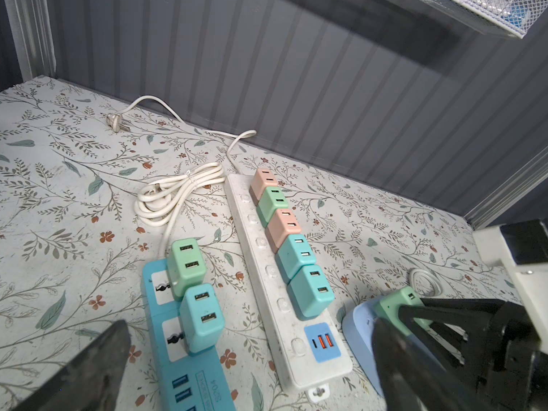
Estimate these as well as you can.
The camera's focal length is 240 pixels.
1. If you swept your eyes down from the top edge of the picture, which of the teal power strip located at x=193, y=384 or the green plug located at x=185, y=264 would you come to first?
the green plug
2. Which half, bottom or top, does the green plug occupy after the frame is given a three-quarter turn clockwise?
bottom
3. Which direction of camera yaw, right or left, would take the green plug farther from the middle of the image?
right
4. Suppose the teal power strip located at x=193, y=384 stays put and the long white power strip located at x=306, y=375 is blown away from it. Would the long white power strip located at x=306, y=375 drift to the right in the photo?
yes
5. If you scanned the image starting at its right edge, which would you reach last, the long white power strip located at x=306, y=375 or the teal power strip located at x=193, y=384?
the teal power strip
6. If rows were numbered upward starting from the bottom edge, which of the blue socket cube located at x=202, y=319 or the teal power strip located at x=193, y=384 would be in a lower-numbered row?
the teal power strip
